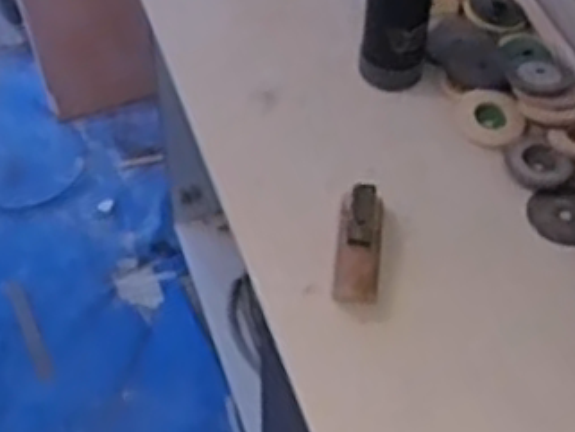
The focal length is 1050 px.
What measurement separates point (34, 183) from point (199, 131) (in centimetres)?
125.4

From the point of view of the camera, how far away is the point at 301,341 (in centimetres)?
120.5

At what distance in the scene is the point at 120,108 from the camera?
111.12 inches

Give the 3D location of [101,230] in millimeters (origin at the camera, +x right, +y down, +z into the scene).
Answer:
(-434, 34, 2507)

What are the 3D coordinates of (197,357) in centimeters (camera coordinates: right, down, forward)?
(-19.5, 31.1, 231.8)

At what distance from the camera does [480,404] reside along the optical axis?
118.2cm

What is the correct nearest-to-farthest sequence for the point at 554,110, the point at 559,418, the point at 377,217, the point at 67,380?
the point at 559,418 < the point at 377,217 < the point at 554,110 < the point at 67,380

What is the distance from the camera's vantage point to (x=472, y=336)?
1238 mm

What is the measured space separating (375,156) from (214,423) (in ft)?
3.341

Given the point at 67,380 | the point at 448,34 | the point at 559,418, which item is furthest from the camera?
the point at 67,380

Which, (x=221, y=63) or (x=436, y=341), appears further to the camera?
(x=221, y=63)

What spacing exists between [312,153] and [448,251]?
0.777 feet

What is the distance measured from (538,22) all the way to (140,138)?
135.9cm

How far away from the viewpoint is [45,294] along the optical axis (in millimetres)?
2365

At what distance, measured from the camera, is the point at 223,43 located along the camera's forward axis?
1530 millimetres

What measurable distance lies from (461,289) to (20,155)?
5.466 ft

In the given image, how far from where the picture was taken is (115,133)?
275.2 centimetres

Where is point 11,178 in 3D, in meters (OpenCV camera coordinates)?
(-0.666, -0.090, 2.618)

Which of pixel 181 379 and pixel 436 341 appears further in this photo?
pixel 181 379

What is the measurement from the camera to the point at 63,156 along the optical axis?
268.2 centimetres

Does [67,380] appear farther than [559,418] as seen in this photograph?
Yes

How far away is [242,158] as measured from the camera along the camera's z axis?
4.625 feet

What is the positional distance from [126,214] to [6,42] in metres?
0.661
